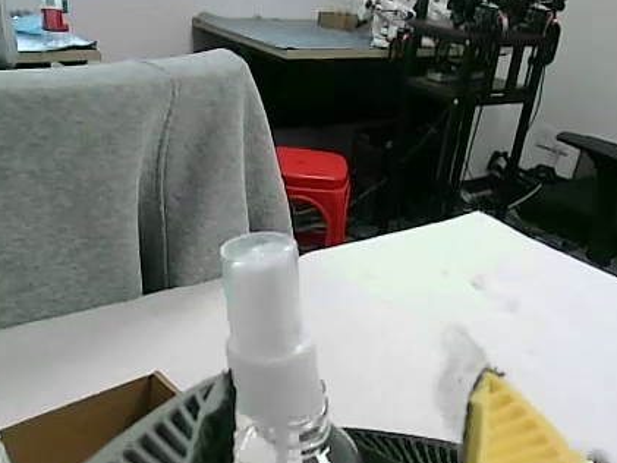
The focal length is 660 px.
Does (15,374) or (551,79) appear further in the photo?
(551,79)

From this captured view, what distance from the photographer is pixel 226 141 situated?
0.645 m

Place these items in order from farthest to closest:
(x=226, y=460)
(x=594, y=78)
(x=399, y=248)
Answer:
(x=594, y=78) → (x=399, y=248) → (x=226, y=460)

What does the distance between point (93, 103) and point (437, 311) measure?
377mm

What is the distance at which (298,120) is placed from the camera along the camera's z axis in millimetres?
2525

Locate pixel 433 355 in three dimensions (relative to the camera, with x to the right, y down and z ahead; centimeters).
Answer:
(11.2, 11.2, 59.7)

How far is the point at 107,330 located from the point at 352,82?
214.7cm

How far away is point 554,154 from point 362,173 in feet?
2.540

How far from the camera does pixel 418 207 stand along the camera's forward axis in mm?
2451

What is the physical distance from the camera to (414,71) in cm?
220.4

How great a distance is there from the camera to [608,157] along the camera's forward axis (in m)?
1.527

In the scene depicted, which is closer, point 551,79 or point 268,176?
point 268,176

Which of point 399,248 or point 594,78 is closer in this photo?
point 399,248

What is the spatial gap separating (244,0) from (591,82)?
4.417 ft

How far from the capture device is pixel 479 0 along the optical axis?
207.5cm

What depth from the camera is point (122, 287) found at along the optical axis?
0.622 m

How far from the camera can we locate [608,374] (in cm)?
59.3

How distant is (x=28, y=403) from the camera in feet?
1.561

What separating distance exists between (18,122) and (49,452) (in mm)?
263

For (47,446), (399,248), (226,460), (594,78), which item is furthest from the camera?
(594,78)

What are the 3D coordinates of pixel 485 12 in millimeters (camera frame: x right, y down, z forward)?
(535, -661, 2045)

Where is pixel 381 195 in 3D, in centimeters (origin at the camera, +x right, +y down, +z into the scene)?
(26.6, -13.0, 241.3)

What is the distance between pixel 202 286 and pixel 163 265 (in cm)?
4.6
